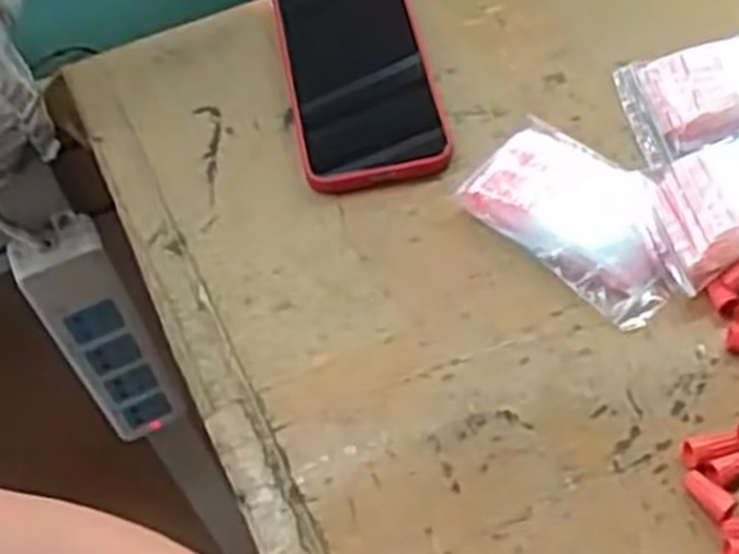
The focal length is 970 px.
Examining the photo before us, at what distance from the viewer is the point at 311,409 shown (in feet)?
1.449

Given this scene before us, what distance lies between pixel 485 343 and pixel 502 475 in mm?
67

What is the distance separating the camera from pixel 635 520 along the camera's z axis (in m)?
0.399

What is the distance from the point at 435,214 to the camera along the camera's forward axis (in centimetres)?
50.2

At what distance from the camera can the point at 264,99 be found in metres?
0.562

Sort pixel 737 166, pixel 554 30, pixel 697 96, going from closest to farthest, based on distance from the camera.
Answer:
pixel 737 166 < pixel 697 96 < pixel 554 30

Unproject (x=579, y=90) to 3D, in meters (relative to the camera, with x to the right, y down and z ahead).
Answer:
(0.120, -0.107, 0.540)

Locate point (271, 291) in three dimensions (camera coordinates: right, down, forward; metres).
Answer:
(-0.048, 0.007, 0.488)

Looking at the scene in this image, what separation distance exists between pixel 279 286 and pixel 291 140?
104 mm

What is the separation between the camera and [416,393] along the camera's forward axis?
1.447 ft

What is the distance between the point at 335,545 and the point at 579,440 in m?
0.113

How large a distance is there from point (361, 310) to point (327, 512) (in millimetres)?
103

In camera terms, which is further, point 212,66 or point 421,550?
point 212,66

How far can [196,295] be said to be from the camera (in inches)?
19.18

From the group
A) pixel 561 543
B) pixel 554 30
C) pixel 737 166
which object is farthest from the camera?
pixel 554 30

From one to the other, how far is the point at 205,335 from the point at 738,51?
0.322 m

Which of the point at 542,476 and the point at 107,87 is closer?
the point at 542,476

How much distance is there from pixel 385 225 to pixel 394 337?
70mm

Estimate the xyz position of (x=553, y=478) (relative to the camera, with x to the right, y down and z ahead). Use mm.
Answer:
(79, 86, 412)

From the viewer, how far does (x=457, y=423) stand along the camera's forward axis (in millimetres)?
428

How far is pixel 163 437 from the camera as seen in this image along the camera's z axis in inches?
31.75

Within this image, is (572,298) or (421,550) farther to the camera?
(572,298)

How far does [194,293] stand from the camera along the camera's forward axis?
1.602 ft
